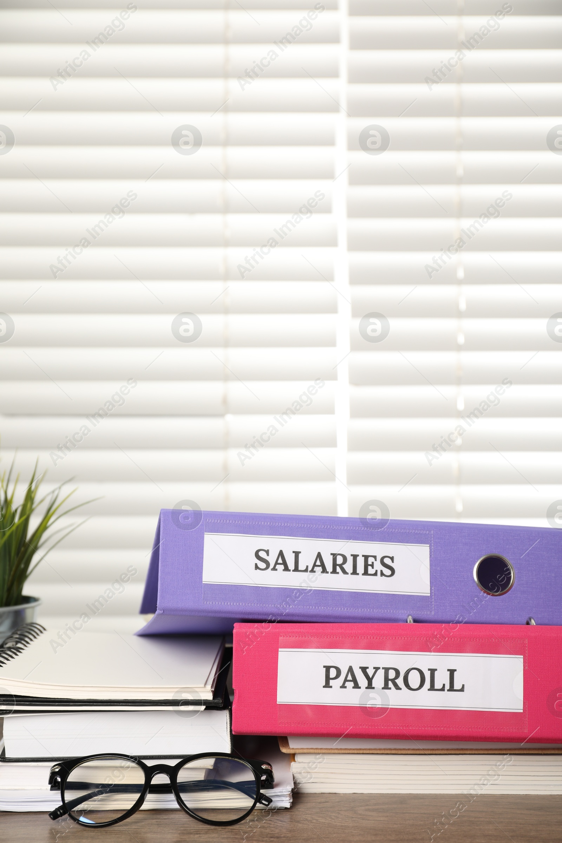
Give me the range from the camera to the eyeglasses.
A. 135.6 cm
B. 42.7 cm
C. 76.0 cm

B.

Kindly provide the distance between the eyeglasses @ (133, 784) and the black eyeglass frame @ (150, 774). Measure in cm.

1.6 cm

distance camera the black eyeglass frame
A. 42.1 cm
B. 23.2 cm
C. 76.4 cm

A.

Please tell me the depth of the white label on pink folder @ (400, 679) as seen from the camera.
A. 65.0 cm
B. 42.9 cm
C. 98.4 cm

B.

distance from camera to the white label on purple folder @ (316, 563)?
A. 32.6 cm
B. 46.0 cm
C. 64.9 cm
D. 23.1 cm

B.

Estimate the camera's range to the spot at pixel (231, 531).
A. 46.0 cm
B. 81.0 cm
C. 26.1 cm
D. 142.5 cm

A.

